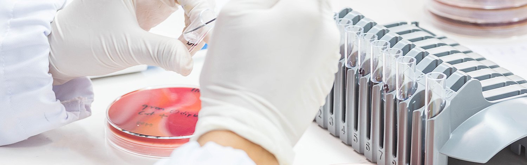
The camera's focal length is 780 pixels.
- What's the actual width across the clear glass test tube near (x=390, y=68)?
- 1.1 centimetres
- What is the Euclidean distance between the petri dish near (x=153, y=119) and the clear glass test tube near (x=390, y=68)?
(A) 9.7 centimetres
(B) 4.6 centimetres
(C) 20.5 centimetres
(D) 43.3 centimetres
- C
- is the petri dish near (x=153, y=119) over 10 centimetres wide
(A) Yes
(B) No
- B
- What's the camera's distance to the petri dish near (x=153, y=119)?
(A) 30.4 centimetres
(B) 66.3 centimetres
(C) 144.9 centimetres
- B
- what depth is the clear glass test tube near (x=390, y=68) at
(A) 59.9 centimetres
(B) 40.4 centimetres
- A
